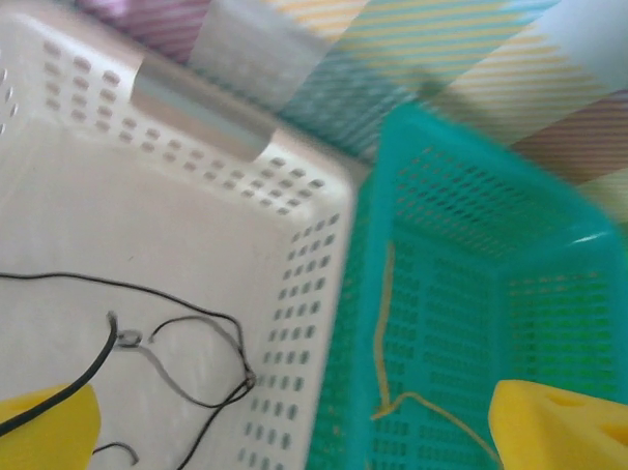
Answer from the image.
### If this photo were flipped top-to-bottom, on which side would the white basket near 113,166 appear, left or right?
left

### Should a planner that only sees the right half of the picture be able to grasp the white basket near 113,166?
no

